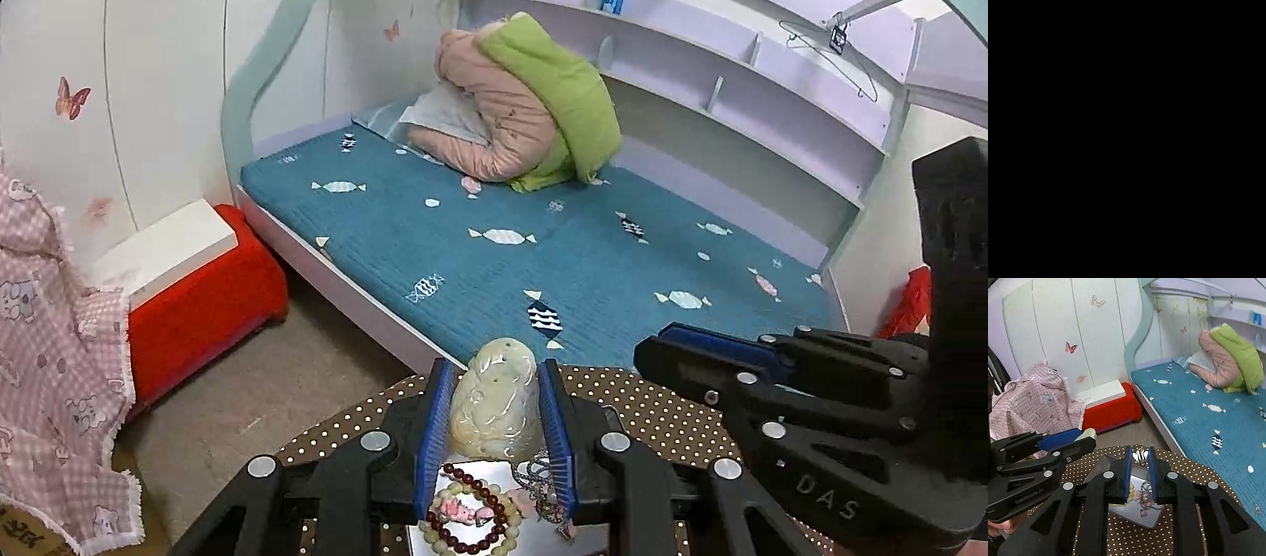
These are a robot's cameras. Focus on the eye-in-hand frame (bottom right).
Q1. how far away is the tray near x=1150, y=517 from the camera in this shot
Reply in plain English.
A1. It's about 19 cm away.

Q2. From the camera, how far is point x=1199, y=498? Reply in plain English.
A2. 6 cm, roughly.

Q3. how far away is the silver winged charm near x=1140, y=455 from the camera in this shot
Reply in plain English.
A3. 30 cm.

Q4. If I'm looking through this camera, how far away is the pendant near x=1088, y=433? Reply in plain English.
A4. 15 cm.

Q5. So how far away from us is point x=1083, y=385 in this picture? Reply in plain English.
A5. I'd estimate 134 cm.

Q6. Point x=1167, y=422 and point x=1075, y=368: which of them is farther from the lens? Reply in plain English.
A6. It's point x=1075, y=368.

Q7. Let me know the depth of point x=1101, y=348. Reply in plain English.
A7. Roughly 116 cm from the viewpoint.

